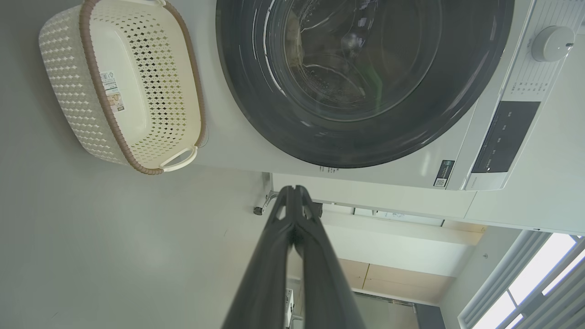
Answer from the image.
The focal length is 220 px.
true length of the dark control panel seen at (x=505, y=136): 14 centimeters
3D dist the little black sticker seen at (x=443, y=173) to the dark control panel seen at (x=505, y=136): 12 centimeters
